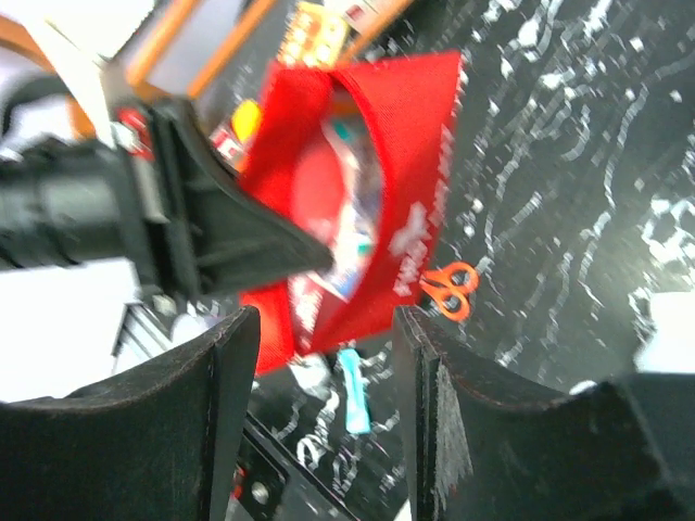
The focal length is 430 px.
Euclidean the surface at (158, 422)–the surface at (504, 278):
12.2 inches
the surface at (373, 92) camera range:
7.5 inches
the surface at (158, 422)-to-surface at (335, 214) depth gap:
6.6 inches
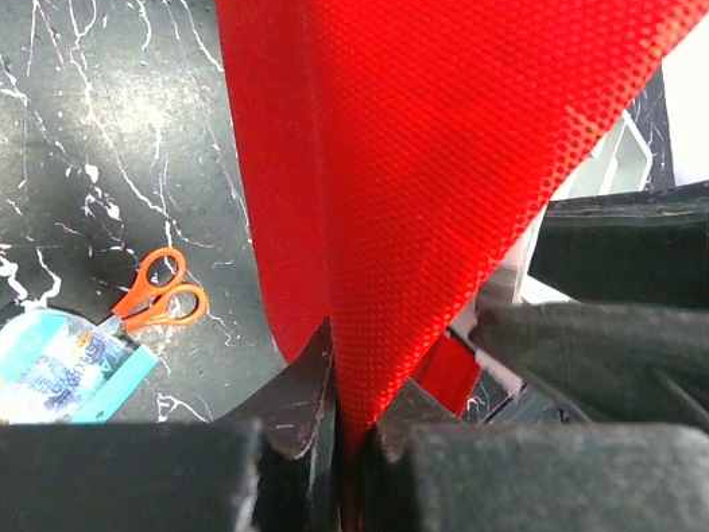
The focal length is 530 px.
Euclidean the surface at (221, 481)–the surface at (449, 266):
1.8 inches
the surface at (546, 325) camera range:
4.4 inches
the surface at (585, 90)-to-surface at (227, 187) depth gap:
9.9 inches
